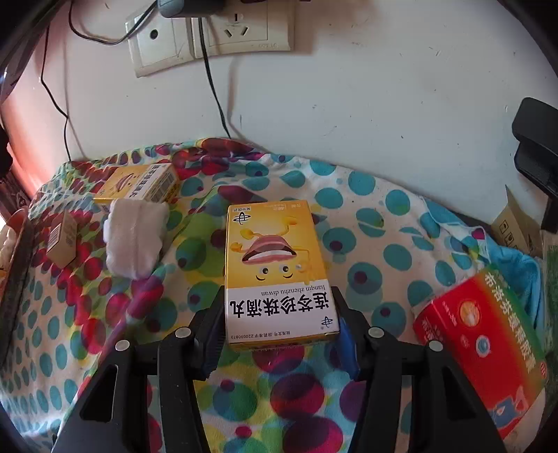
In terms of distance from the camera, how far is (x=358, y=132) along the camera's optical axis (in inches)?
6.30

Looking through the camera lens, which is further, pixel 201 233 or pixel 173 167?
pixel 173 167

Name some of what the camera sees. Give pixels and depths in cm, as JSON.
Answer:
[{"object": "polka-dot cloth", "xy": [384, 227], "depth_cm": 15.7}, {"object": "yellow medicine box", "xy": [276, 251], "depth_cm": 11.2}]

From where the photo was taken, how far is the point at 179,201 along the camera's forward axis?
0.610 feet

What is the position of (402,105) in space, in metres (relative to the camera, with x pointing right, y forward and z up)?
(0.099, 0.126, 0.105)

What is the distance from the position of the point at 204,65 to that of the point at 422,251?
0.803 ft

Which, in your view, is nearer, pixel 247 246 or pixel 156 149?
pixel 247 246

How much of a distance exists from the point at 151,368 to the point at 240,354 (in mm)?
56

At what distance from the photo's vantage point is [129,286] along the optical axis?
5.22 inches

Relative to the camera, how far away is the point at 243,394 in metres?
0.09

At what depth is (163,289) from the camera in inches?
4.56

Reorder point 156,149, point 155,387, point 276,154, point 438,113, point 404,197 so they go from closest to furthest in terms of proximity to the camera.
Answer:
point 155,387 < point 438,113 < point 404,197 < point 276,154 < point 156,149

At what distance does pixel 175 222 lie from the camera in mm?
170

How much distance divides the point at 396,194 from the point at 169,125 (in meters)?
0.25

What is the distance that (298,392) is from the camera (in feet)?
0.30

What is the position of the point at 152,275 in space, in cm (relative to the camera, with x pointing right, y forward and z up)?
(-7.9, 11.6, -2.4)

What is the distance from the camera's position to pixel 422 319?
0.10 meters

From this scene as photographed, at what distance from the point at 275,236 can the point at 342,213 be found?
0.242 ft
